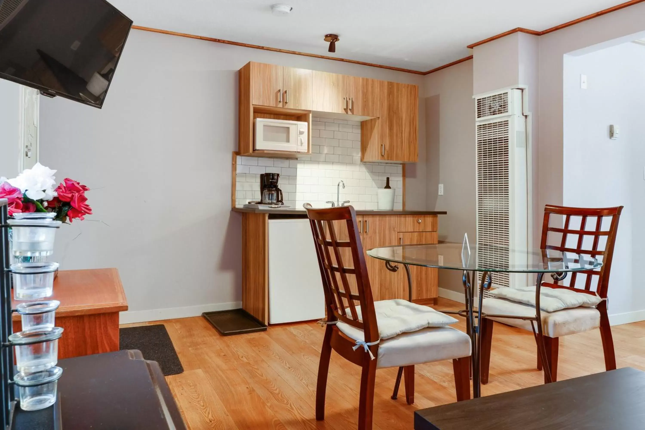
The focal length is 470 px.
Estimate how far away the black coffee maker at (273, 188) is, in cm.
413.3
